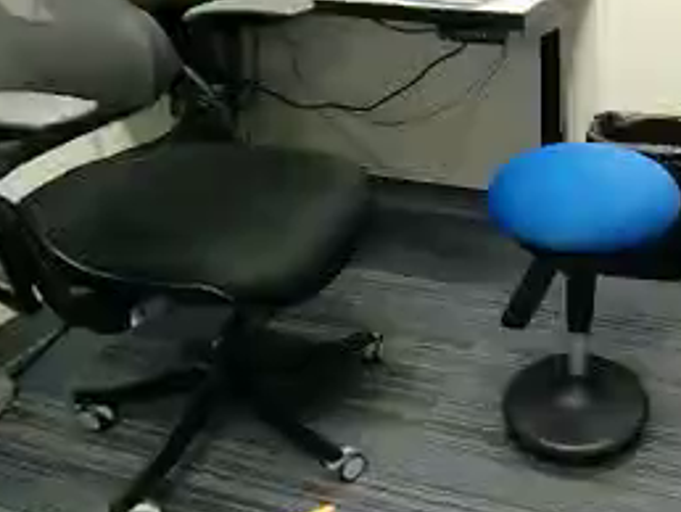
Distance (the blue stool located at (x=584, y=201), the spot at (x=30, y=405)) = 1.39 m.
Distance (the spot at (x=413, y=407), the spot at (x=481, y=178)) = 0.98 m.
Distance (the spot at (x=164, y=51), the spot at (x=241, y=465)) = 0.80 m.
Distance (the spot at (x=149, y=204), the spot at (x=143, y=423)) = 0.61 m.
the blue stool located at (x=584, y=201) depth value = 0.94 m.
the spot at (x=30, y=405) depth (from camera) = 1.73 m.
